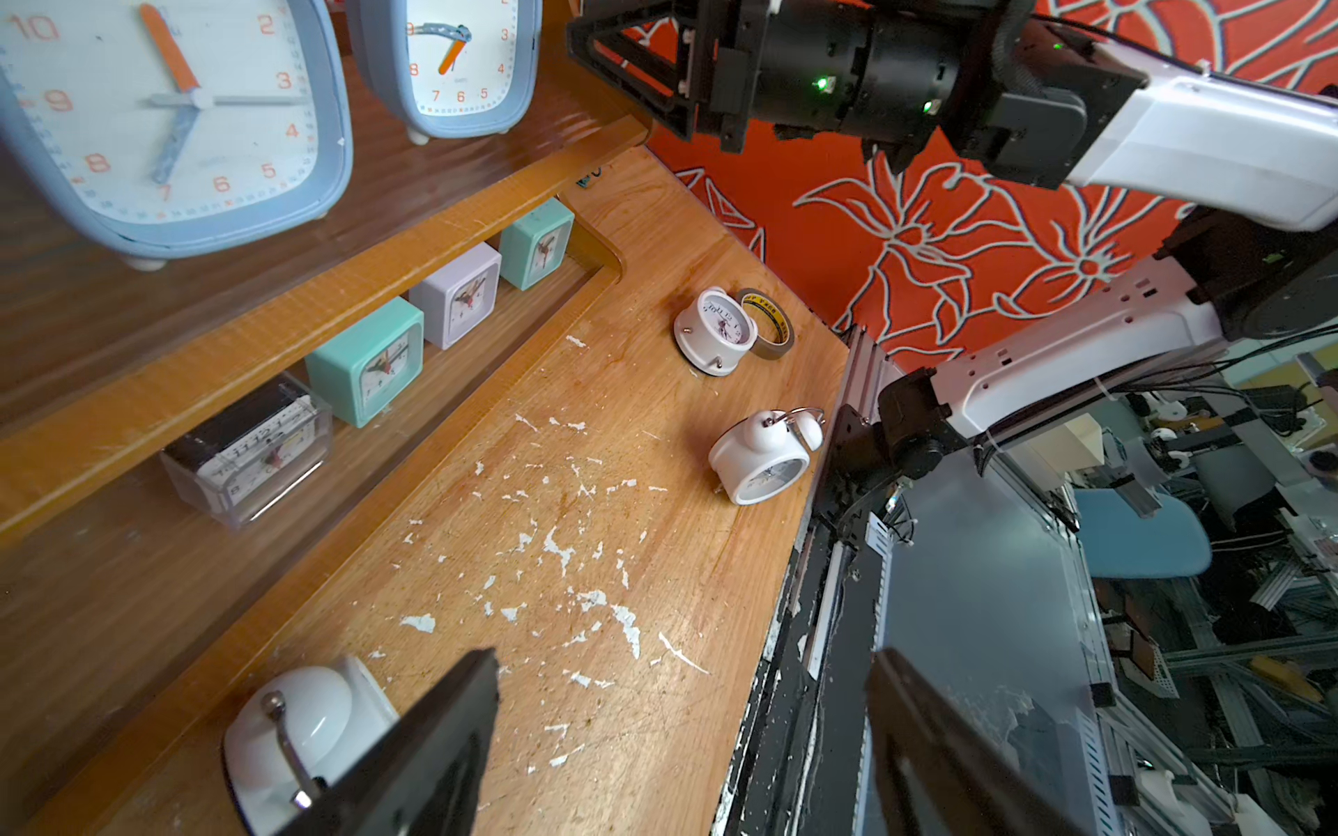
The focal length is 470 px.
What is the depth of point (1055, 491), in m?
0.910
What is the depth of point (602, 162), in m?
0.348
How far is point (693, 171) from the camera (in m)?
0.791
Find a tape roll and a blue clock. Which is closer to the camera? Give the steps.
Tape roll: pixel (769, 350), depth ≈ 60.1 cm
Blue clock: pixel (448, 56), depth ≈ 24.3 cm
Comparison: 24.3 < 60.1
Answer: blue clock
